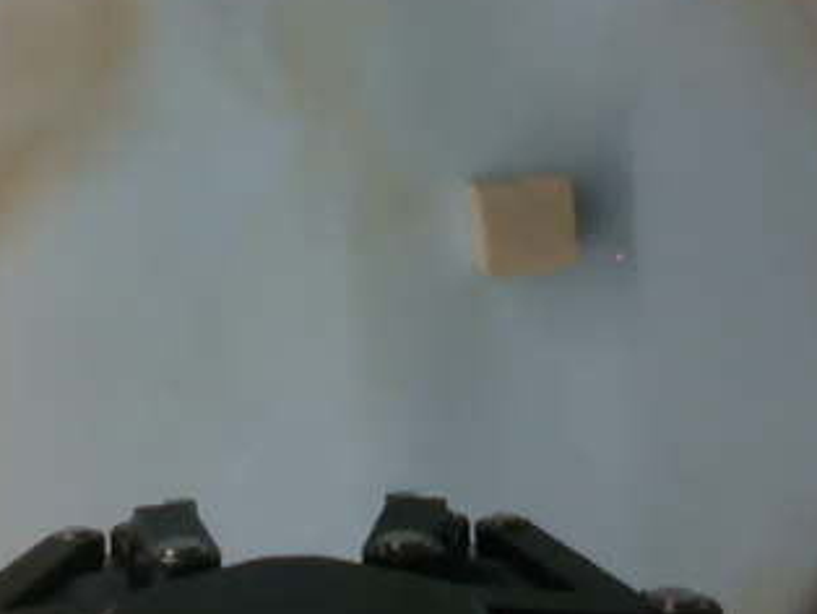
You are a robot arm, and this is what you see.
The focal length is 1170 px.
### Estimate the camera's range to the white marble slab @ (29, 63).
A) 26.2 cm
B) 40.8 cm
B) 40.8 cm

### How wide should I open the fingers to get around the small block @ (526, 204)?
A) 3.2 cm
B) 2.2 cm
A) 3.2 cm

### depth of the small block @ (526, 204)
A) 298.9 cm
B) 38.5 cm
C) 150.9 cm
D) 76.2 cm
B) 38.5 cm

